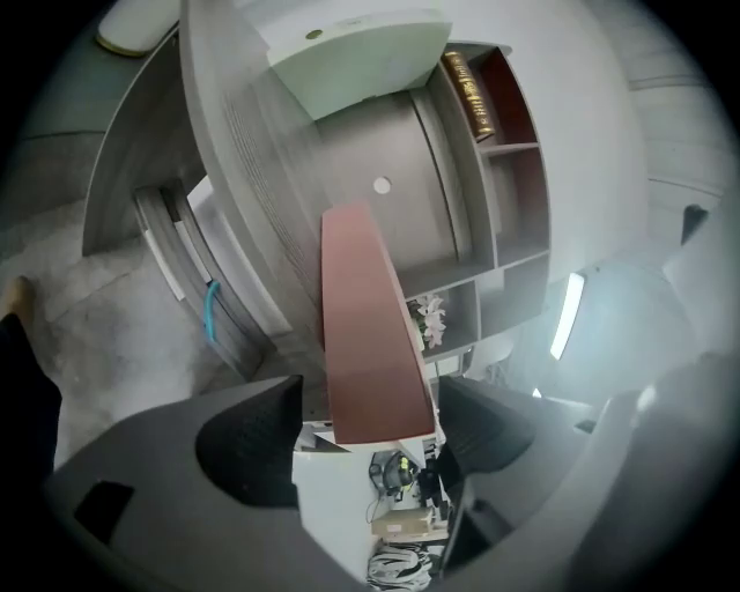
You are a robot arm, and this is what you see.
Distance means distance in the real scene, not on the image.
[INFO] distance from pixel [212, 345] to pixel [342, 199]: 52.2 cm
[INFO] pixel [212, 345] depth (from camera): 32.7 cm
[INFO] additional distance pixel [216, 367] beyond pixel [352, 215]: 17.8 cm
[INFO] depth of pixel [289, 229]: 12.8 cm
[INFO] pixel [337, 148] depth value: 39.8 cm
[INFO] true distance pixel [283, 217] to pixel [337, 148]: 44.4 cm
